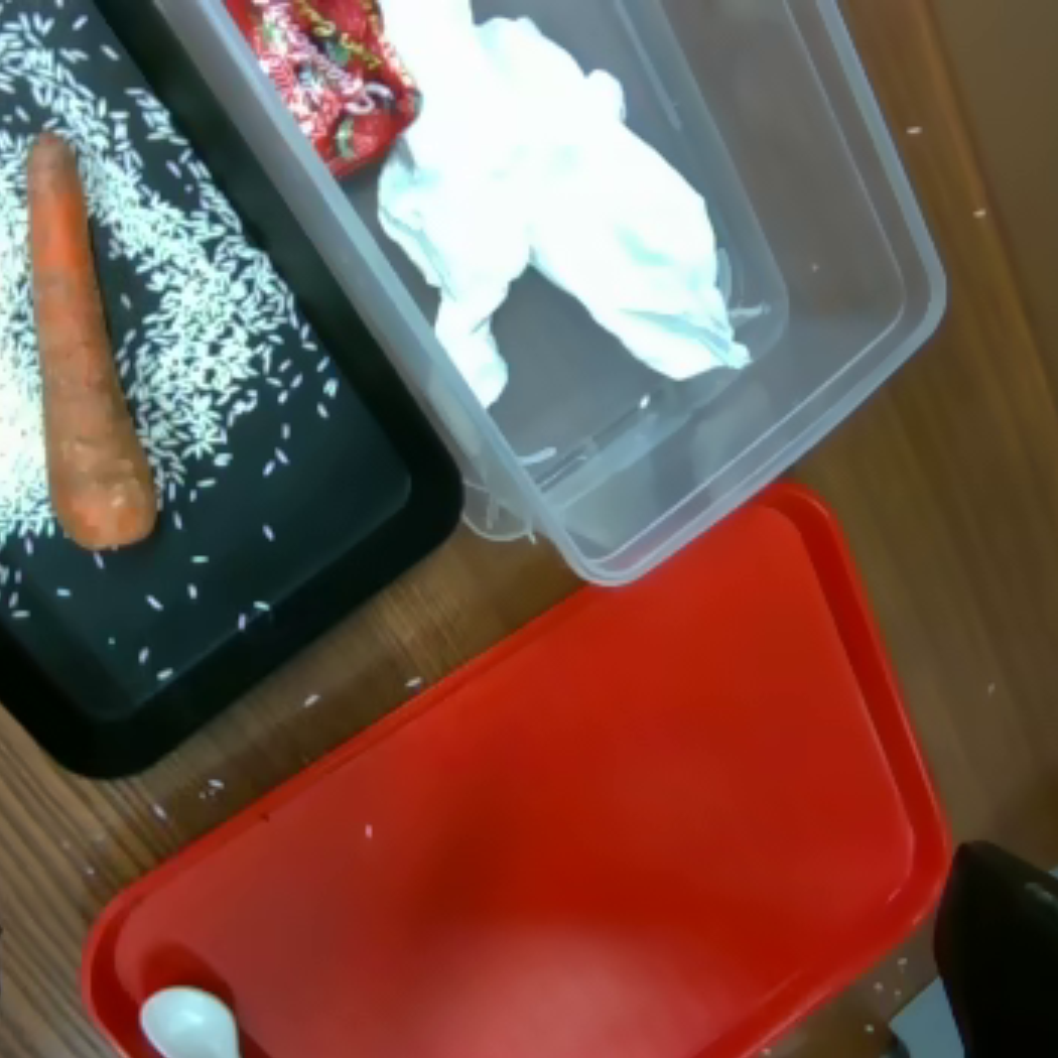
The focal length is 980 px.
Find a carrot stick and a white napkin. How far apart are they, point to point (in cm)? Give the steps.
Carrot stick: pixel (101, 497), depth ~ 34.3 cm
White napkin: pixel (524, 182), depth ~ 37.4 cm
Gap in the image plane ~ 19.3 cm
Depth gap = 37.4 - 34.3 = 3.1 cm
Straight-line distance = sqrt(gap in the image plane**2 + depth gap**2) = sqrt(19.3**2 + 3.1**2) = 19.5 cm
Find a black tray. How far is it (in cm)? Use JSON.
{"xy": [358, 509], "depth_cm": 41.5}
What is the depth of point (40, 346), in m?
0.34
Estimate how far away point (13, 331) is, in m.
0.35
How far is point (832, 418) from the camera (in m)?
0.36
